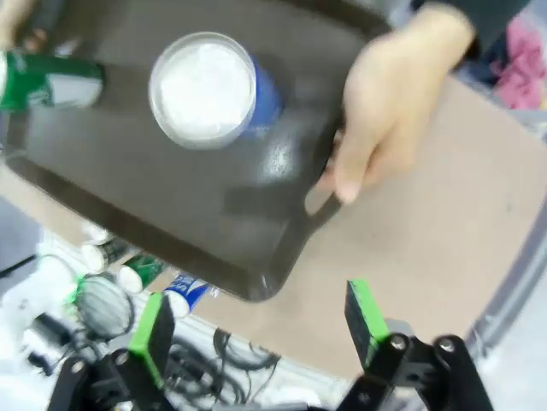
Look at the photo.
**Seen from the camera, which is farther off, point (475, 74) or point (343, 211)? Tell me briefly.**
I'd go with point (475, 74).

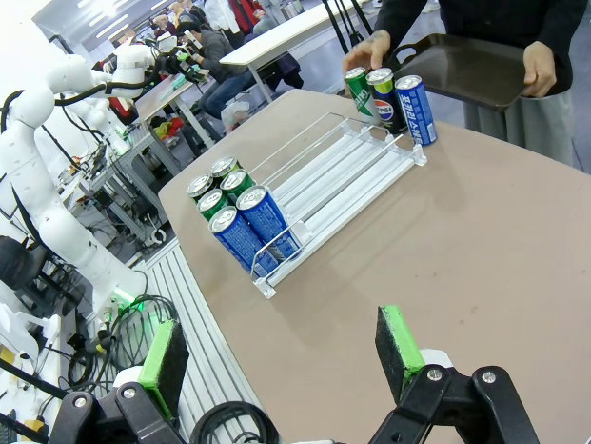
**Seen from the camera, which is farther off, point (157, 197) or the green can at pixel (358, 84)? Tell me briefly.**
I'd go with point (157, 197).

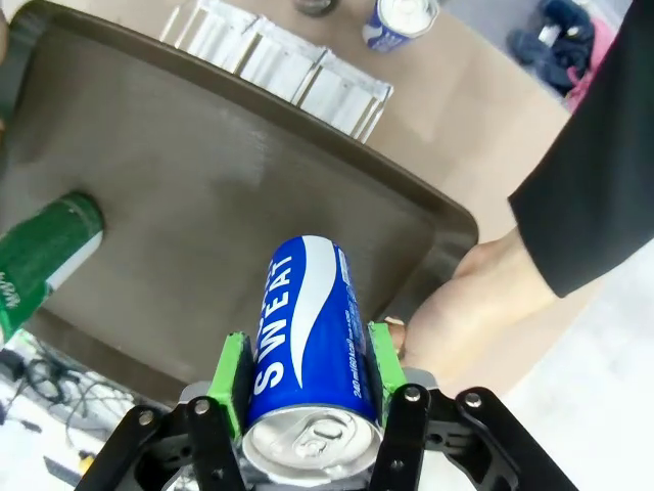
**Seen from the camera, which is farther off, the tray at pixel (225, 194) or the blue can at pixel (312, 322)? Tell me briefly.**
I'd go with the tray.

